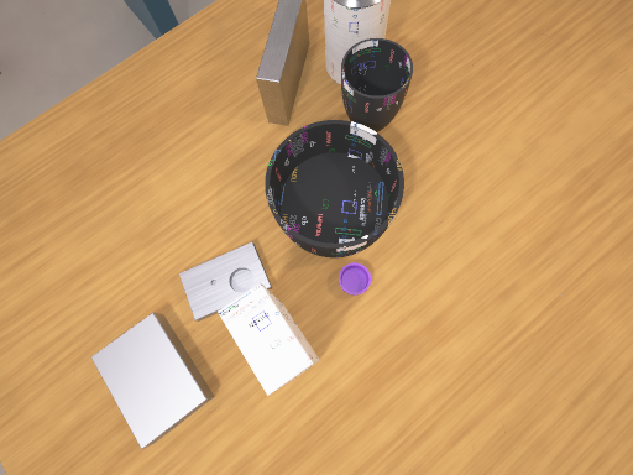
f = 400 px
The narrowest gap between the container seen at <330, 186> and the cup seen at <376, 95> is 1.2 cm.
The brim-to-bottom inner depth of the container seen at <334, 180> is 5.3 cm.
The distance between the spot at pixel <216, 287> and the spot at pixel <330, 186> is 16.3 cm.
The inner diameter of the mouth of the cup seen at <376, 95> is 6.4 cm.
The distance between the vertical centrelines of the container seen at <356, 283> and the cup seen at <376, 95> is 19.4 cm.
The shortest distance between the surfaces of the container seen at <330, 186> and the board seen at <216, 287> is 3.3 cm.
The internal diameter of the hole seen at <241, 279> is 2.6 cm.
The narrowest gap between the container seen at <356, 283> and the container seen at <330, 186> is 0.9 cm.
